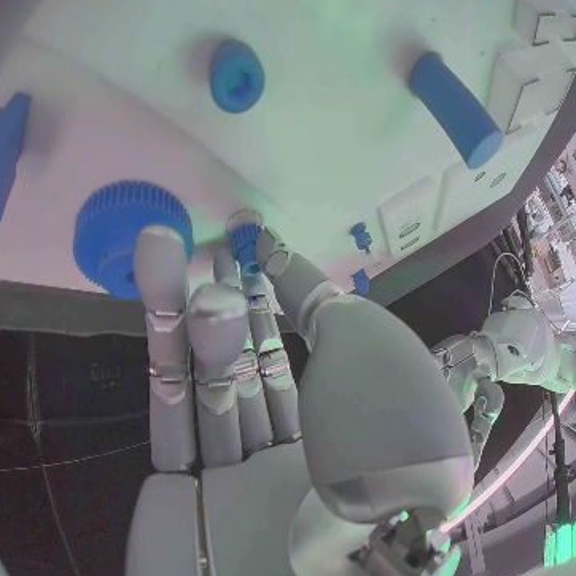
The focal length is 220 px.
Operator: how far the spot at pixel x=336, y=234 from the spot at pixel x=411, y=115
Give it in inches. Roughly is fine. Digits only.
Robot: 4
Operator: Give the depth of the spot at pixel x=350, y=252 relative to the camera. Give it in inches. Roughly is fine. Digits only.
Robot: 8
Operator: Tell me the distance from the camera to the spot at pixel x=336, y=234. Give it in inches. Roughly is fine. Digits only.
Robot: 6
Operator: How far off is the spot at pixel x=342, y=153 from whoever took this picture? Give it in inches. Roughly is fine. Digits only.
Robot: 4
